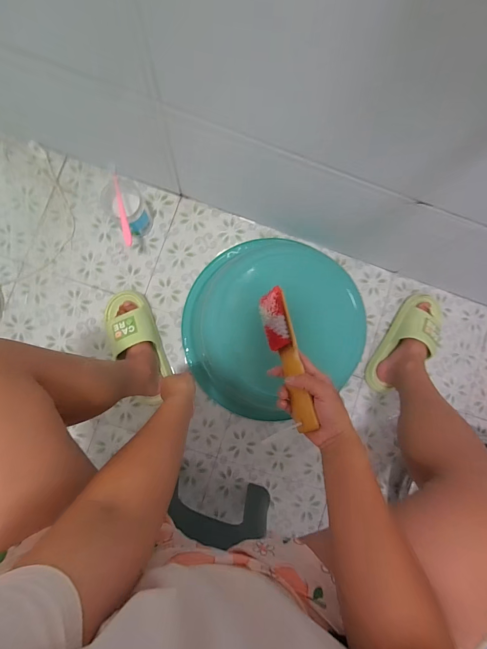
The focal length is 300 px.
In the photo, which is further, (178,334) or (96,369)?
(178,334)

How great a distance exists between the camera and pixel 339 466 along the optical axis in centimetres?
36.0

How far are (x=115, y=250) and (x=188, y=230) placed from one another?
18.9cm

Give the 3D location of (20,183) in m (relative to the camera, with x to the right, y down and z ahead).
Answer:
(-0.550, -0.348, 0.737)

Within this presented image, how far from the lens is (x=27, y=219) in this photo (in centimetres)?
73.6

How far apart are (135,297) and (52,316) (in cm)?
21.2

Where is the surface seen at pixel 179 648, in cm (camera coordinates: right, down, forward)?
(-4.1, 20.7, 19.1)

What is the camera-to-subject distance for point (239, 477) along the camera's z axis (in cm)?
74.6

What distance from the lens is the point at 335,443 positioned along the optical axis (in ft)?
1.218

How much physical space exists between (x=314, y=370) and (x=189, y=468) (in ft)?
1.591

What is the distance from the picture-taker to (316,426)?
388 mm

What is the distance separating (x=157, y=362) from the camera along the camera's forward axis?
70.5 centimetres

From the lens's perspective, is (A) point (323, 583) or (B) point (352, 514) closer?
(B) point (352, 514)

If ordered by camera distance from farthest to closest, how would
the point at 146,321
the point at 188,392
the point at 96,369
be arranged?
the point at 146,321
the point at 188,392
the point at 96,369

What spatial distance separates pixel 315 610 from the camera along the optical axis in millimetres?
348

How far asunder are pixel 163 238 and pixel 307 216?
378 millimetres

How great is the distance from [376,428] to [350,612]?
541mm

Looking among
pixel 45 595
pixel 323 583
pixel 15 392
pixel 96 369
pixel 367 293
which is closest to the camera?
pixel 45 595

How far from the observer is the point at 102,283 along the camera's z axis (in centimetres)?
74.8

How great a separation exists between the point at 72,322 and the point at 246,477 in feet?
1.878

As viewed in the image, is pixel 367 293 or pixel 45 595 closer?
pixel 45 595

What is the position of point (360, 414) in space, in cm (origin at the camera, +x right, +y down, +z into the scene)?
(30.4, 23.4, 77.8)

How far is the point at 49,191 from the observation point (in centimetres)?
74.1
